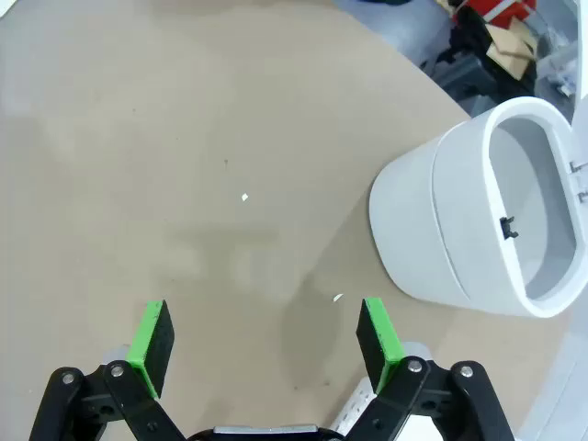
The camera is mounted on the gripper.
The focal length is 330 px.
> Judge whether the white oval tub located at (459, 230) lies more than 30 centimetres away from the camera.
No.
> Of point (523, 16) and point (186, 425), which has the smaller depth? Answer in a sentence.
That's point (186, 425).
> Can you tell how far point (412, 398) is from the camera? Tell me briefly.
8.0 centimetres or so.
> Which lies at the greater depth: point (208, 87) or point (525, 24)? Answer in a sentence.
That would be point (525, 24).
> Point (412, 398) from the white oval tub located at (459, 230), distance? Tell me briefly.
Straight line: 11.6 centimetres.
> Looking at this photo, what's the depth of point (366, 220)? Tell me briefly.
Roughly 27.3 centimetres from the viewpoint.
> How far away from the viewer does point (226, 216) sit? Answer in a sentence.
I'd estimate 24.7 centimetres.
